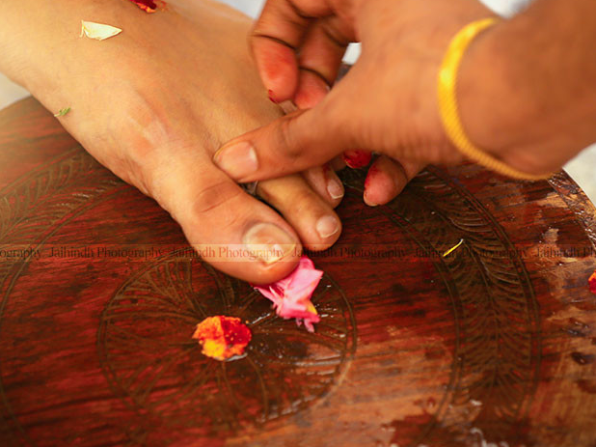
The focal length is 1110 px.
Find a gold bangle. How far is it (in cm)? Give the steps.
Position in the image: (450, 102)
Opposite edges: (450, 41), (490, 169)
Size in the image = sqrt((490 - 450)**2 + (169 - 41)**2) = 134 px
True size ~ 4.7 cm
Depth = focal length * true size / size in the image = 1110 * 4.7 / 134 = 38.9 cm
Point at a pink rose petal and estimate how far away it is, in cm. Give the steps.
Position in the image: (295, 293)
Opposite edges: (291, 318), (303, 256)
Size in the image = sqrt((303 - 291)**2 + (318 - 256)**2) = 63 px
True size ~ 2.5 cm
Depth = focal length * true size / size in the image = 1110 * 2.5 / 63 = 44.0 cm
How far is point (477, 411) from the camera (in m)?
0.41
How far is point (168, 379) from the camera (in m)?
0.42
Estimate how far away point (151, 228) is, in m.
0.48
